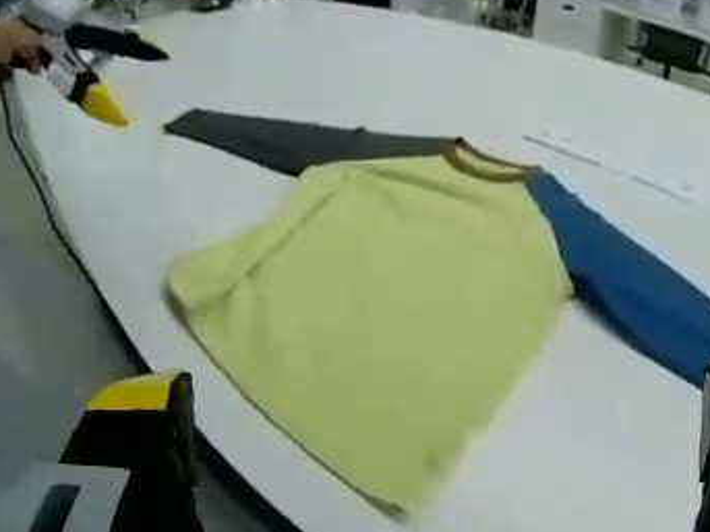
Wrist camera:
What's the distance to the blue sleeve @ 661,297 from the camera position (inches)?
13.6 inches or so.
What's the range from the camera to the spot at 435,208 (inches)?
Somewhere near 18.7 inches.
the depth at the spot at 402,489 (inches)?
It's roughly 10.2 inches from the lens.
Roughly how far is the grey sleeve @ 280,135 from the spot at 402,489 in the actual scene (inches)?
Roughly 20.2 inches in a straight line.
